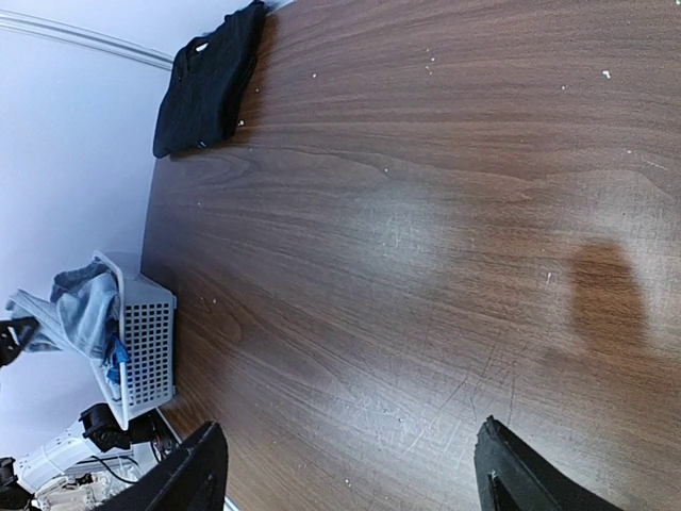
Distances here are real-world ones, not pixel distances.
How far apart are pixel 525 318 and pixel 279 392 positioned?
256 millimetres

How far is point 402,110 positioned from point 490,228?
121 millimetres

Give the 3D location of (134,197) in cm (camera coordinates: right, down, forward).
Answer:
(-47.7, -12.6, 71.4)

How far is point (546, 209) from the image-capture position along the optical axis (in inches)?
7.77

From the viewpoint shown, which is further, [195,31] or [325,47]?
[195,31]

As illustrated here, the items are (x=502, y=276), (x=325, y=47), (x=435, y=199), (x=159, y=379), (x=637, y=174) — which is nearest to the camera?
(x=637, y=174)

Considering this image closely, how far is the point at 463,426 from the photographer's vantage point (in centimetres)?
22.2

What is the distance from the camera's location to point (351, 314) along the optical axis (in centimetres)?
29.6

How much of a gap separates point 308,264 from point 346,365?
0.099m

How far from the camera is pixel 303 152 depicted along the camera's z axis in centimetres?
35.0

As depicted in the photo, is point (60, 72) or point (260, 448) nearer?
point (260, 448)

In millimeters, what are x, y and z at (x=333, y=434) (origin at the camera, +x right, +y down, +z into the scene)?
(-11, 165, 300)

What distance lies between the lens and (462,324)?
231 millimetres

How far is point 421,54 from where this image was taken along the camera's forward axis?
0.262 meters

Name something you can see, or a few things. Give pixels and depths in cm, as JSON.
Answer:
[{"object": "black shirt", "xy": [208, 80], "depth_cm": 49.0}, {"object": "white basket", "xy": [144, 331], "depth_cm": 47.9}, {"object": "bare desk", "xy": [404, 213], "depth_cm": 26.8}]

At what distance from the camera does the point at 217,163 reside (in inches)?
18.59

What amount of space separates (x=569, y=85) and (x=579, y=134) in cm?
3.5

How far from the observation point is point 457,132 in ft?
0.791
